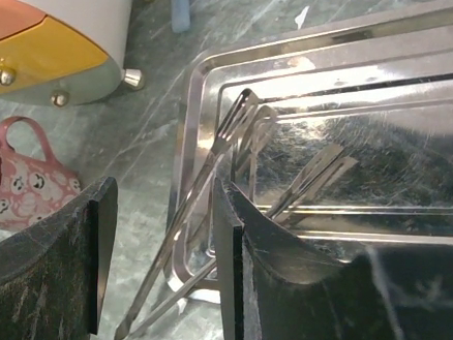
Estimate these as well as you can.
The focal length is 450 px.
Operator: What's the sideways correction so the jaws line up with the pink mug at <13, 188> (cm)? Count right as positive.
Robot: -17.2
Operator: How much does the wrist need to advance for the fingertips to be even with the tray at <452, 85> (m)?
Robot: 0.174
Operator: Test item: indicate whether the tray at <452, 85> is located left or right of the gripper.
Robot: right
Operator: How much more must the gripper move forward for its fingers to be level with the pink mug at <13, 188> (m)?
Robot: 0.176
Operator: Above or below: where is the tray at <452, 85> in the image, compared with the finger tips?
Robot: above
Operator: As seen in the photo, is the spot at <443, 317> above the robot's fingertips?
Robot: no
